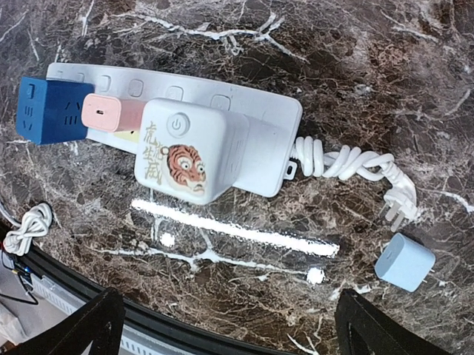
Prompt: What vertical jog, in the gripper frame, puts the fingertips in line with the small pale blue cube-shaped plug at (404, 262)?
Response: Shift 5.3 cm down.

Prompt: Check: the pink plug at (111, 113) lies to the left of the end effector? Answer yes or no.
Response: Yes.

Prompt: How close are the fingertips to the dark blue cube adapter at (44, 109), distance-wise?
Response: Around 21.0 cm, I'd say.

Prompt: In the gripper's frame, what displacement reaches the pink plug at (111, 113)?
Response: Move the gripper 9.0 cm to the left, 5.7 cm up and 11.4 cm forward.

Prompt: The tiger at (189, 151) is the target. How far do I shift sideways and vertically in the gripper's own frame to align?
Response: To center the tiger at (189, 151) on the tool axis, the gripper moves 2.4 cm to the left and 4.0 cm up.

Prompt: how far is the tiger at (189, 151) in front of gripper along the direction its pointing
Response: It's 7.1 cm.

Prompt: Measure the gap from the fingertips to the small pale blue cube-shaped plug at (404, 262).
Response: Approximately 17.0 cm.

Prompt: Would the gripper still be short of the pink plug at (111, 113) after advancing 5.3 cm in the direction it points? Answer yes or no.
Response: Yes.

